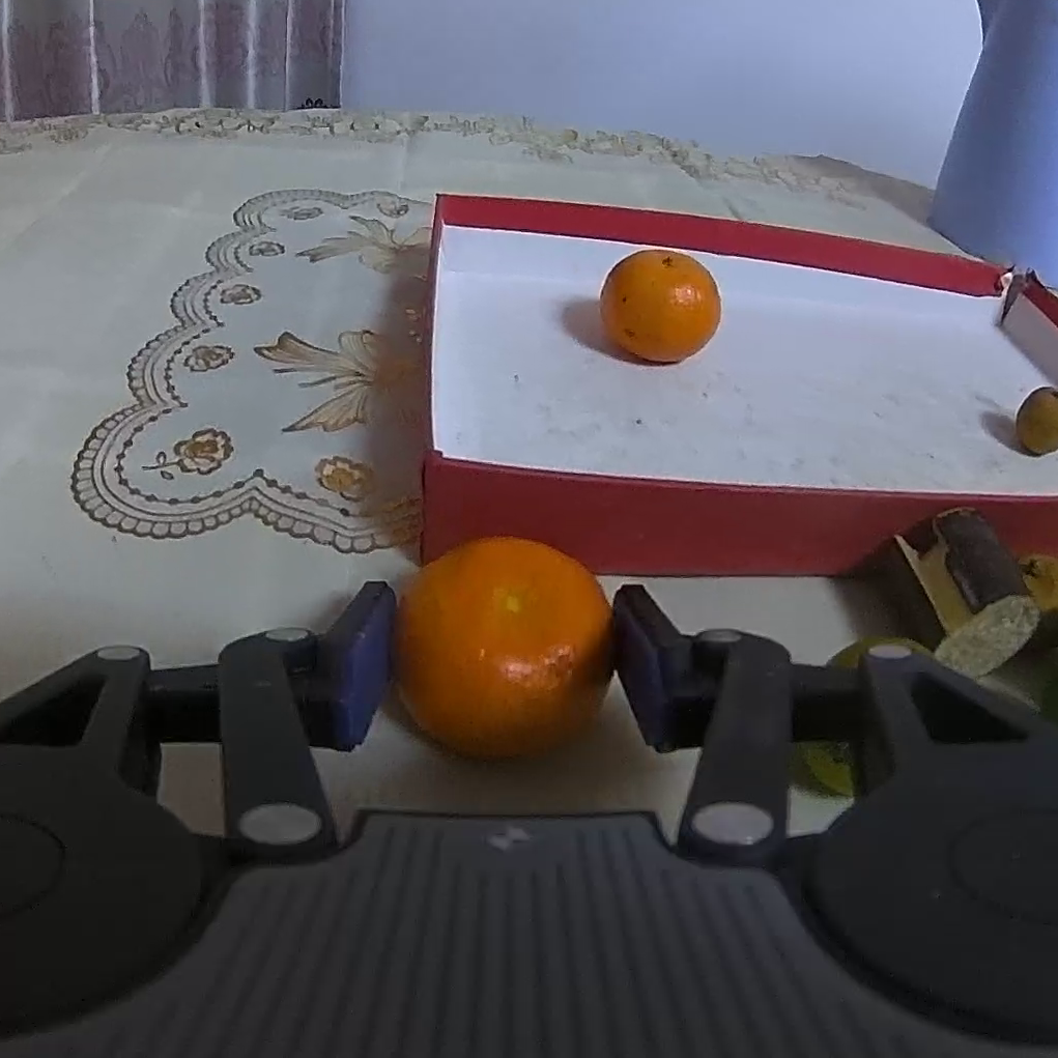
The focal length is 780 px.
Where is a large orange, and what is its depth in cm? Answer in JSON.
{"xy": [504, 626], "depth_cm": 12.9}
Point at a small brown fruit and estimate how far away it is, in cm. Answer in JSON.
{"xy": [1045, 416], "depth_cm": 25.6}
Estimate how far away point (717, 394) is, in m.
0.270
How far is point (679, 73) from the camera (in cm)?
108.0
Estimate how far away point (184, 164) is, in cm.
44.0
